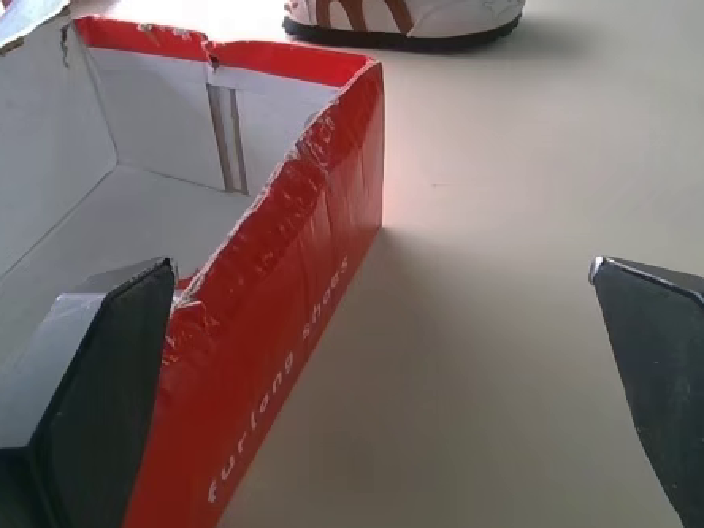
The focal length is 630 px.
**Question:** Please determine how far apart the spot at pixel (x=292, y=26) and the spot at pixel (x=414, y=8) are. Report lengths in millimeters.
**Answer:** Just about 85 millimeters.

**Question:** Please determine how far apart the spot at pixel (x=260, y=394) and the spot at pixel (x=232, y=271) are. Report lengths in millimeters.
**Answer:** Just about 52 millimeters.

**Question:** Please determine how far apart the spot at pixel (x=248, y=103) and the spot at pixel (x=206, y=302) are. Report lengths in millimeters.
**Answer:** Just about 135 millimeters.

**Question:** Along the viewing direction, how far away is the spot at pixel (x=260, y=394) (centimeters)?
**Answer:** 19.9 centimeters from the camera.

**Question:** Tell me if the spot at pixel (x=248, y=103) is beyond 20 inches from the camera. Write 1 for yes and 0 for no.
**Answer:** 0

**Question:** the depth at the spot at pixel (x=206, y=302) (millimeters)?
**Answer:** Its depth is about 156 millimeters.

